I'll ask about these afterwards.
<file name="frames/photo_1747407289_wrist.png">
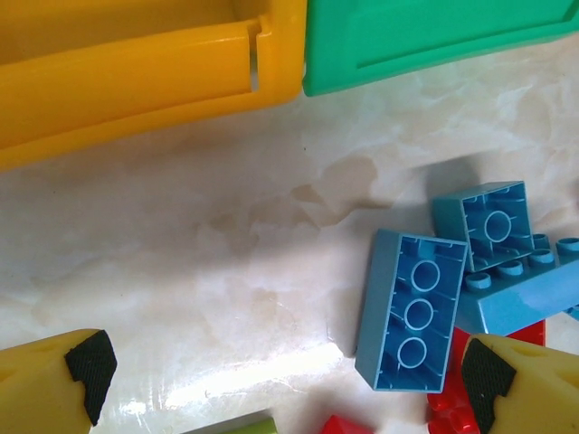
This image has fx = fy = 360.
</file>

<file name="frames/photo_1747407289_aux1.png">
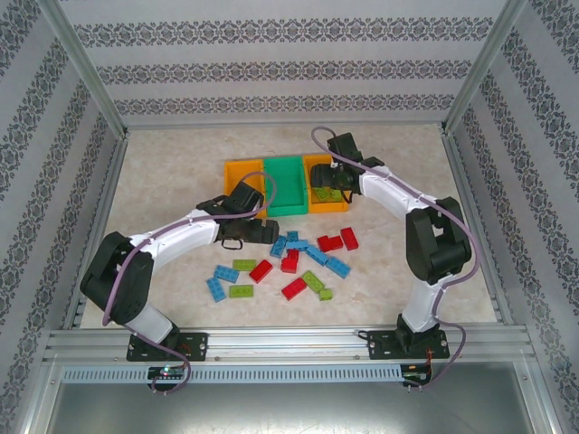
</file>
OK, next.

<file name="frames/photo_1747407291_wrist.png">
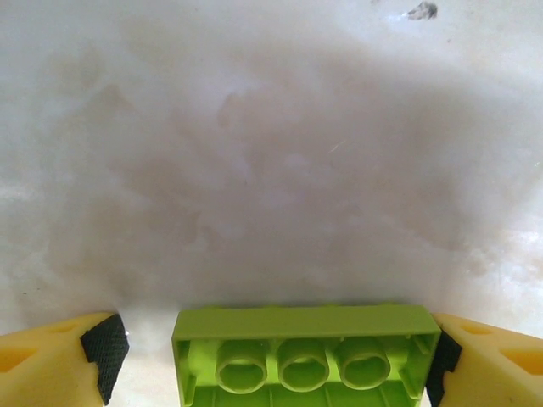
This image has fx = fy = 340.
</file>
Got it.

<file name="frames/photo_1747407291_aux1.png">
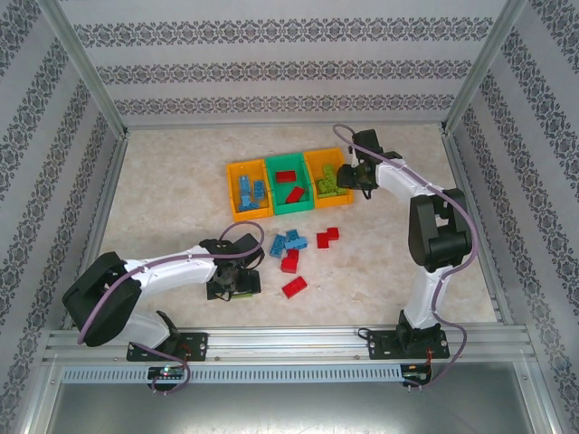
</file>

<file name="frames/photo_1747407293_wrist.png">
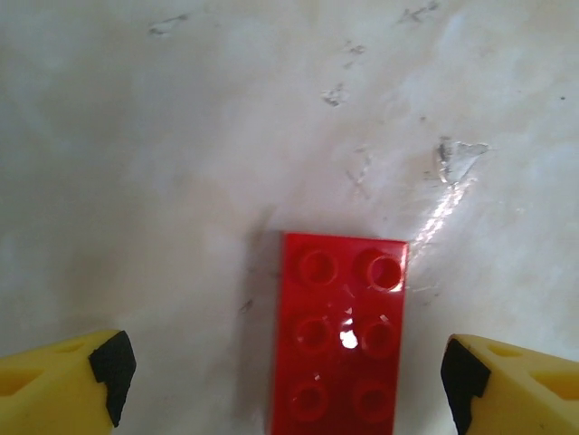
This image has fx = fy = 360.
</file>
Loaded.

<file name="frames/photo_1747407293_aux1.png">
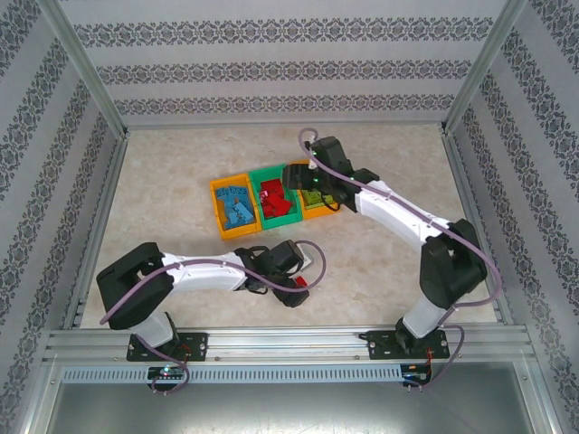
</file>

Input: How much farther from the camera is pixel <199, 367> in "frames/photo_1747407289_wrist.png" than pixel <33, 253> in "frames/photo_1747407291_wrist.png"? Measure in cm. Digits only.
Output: 6.8
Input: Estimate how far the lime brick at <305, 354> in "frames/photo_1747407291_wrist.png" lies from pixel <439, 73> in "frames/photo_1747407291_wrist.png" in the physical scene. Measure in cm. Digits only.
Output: 7.0
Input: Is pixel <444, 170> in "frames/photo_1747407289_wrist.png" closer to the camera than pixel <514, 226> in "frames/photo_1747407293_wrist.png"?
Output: no
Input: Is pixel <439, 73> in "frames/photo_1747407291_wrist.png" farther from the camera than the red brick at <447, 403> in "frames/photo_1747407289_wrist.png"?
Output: no
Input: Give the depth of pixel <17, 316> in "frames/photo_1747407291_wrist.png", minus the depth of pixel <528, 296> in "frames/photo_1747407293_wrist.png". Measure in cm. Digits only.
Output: -2.5
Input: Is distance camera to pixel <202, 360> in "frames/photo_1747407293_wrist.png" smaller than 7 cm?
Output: no
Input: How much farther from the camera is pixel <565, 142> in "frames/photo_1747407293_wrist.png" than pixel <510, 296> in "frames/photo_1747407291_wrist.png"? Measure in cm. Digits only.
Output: 2.1
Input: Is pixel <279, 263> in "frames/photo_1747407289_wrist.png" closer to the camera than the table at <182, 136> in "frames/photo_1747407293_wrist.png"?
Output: no
